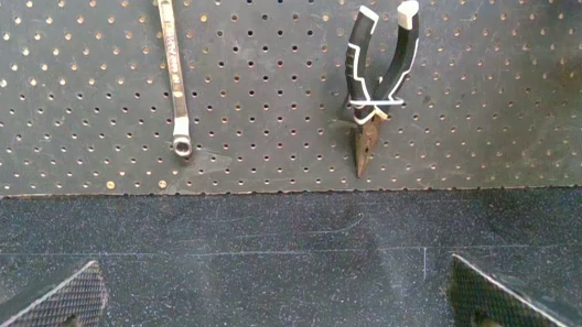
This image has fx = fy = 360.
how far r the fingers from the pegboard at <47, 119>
Roughly 31.9 centimetres

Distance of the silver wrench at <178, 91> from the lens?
Roughly 32.0 centimetres

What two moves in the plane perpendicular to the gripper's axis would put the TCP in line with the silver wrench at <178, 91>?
9.5 centimetres left, then 2.4 centimetres down

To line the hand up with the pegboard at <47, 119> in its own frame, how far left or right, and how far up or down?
22.1 centimetres left, then 5.1 centimetres down

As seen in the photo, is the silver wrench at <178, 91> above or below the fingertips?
Above

